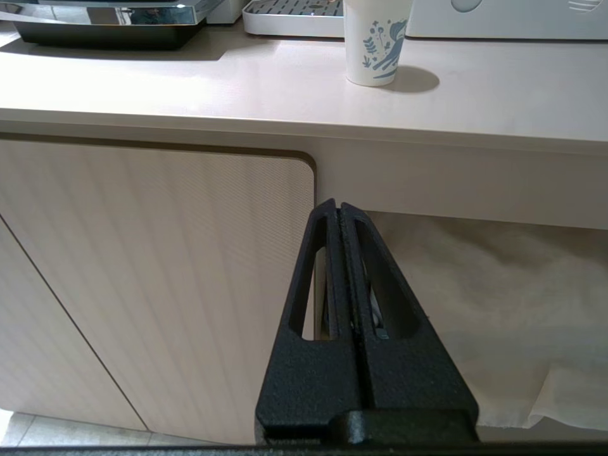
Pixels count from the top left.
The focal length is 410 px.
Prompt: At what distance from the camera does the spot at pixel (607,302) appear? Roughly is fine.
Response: 63 cm

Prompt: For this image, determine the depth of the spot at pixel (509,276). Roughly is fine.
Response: 66 cm

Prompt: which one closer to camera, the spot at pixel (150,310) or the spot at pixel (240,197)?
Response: The spot at pixel (240,197)

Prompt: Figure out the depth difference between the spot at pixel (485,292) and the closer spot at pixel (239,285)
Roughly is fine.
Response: 12 cm

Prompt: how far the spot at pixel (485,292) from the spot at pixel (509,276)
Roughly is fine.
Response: 5 cm

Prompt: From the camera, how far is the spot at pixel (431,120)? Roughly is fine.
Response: 39 cm

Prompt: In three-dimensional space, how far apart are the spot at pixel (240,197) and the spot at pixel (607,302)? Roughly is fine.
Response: 58 cm

